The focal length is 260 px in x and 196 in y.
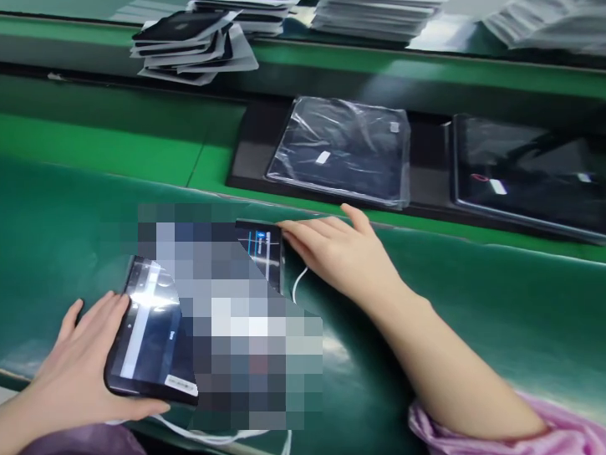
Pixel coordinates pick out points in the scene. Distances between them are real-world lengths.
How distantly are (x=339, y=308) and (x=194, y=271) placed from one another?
0.170 meters

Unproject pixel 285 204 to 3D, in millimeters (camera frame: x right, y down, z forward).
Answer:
(-20, -41, 406)

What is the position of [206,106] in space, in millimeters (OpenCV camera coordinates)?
(-155, -301, 483)

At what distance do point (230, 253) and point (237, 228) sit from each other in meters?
0.042

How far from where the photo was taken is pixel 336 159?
1.469ft

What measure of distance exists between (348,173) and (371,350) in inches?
10.87

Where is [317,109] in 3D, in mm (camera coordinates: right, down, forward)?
(21, -252, 505)

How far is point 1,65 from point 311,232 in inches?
31.57

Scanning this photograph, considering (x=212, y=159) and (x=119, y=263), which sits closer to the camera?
(x=119, y=263)

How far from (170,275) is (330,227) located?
18.1 cm

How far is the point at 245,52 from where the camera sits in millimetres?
537

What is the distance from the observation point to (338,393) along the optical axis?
0.313 meters

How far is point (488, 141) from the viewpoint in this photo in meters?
0.580

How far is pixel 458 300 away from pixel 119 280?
0.382m

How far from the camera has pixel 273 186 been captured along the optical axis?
1.315 feet

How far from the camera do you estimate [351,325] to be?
14.08 inches

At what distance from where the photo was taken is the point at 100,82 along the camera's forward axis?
17.04 inches

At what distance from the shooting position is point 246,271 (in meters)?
0.304

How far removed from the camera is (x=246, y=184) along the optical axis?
39.4cm
